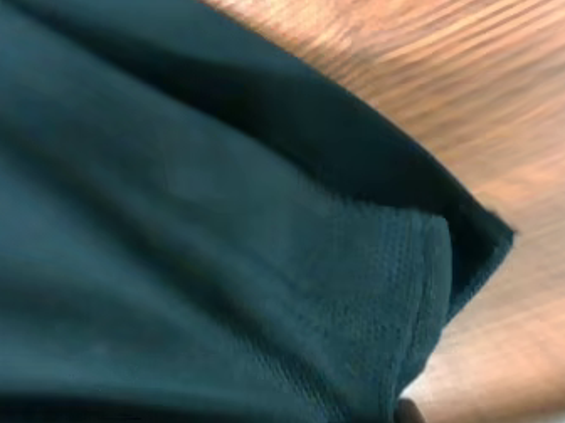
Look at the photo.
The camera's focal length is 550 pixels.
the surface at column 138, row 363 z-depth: 152 millimeters
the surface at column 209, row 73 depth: 130 millimeters
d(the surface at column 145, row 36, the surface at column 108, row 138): 26 millimeters
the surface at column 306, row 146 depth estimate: 129 millimeters
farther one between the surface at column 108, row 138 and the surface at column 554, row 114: The surface at column 108, row 138
